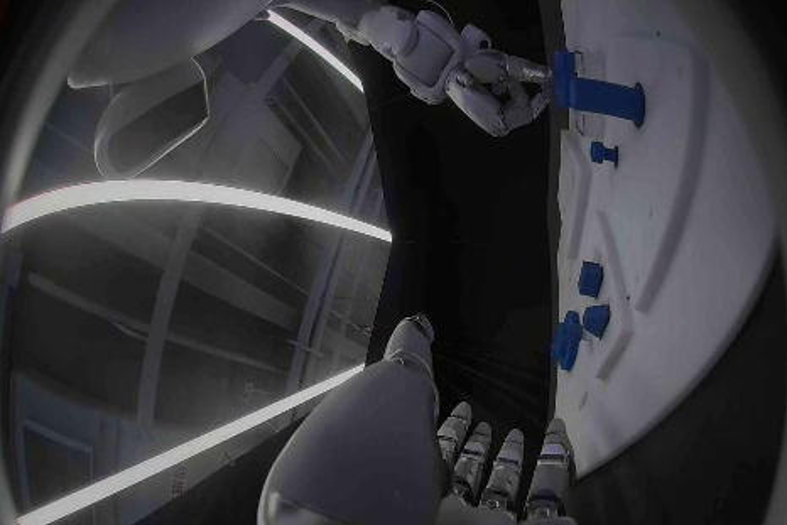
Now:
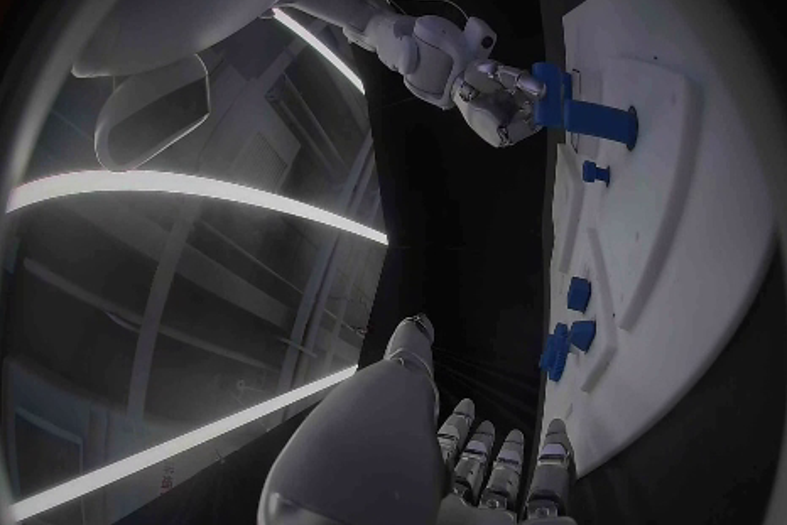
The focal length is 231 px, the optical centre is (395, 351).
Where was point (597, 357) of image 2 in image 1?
[611, 342]
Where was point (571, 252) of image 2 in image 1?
[580, 237]
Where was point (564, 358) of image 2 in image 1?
[576, 346]
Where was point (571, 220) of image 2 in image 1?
[578, 204]
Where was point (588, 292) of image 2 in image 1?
[600, 276]
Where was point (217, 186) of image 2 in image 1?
[219, 192]
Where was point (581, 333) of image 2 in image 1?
[594, 319]
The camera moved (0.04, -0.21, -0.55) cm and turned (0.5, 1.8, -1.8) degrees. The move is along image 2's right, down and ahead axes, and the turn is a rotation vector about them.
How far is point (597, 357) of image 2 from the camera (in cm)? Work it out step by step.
Same point in image 1: (611, 342)
Lens distortion: too large to triangulate
Estimated depth ≈ 10.0 cm
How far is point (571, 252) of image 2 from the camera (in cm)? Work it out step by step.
Same point in image 1: (580, 237)
Lens distortion: too large to triangulate
Estimated depth ≈ 19.2 cm
